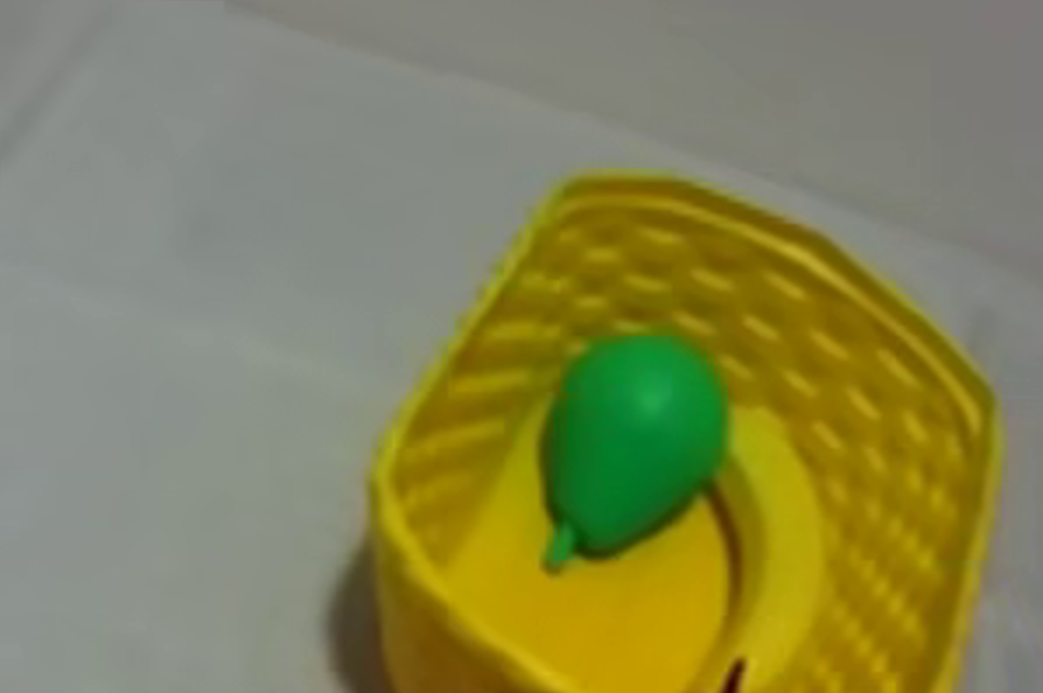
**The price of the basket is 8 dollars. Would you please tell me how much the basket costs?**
The basket costs 8 dollars.

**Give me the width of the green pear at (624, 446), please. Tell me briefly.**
The span of the green pear at (624, 446) from edge to edge is 0.064 meters.

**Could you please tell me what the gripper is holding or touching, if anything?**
Nothing that can be seen

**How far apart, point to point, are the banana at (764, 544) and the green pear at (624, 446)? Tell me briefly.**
The 3D distance between the banana at (764, 544) and the green pear at (624, 446) comes to 0.064 meters.

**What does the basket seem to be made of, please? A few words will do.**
Molded plastic

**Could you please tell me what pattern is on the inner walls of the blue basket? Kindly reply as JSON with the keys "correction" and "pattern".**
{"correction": "The basket is yellow, not blue.", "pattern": "a woven-looking texture"}

